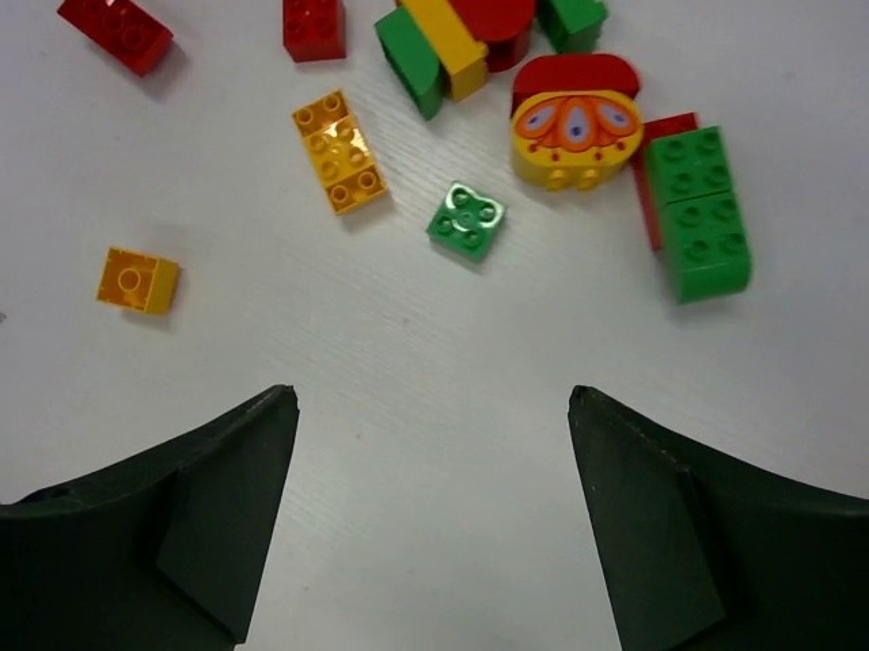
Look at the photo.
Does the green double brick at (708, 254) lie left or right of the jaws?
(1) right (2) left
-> (1)
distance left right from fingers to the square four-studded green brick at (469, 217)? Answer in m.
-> Right 0.019 m
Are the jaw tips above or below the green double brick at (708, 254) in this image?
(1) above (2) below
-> (2)
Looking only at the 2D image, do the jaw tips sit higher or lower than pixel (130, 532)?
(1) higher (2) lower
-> (1)
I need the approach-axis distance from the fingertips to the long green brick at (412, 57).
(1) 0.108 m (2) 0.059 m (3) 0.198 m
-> (3)
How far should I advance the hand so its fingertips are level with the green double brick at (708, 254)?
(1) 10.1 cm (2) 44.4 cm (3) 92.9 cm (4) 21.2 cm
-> (1)
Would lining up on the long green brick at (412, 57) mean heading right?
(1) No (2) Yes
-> (1)
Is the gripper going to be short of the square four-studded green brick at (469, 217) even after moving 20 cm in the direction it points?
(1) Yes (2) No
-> (2)
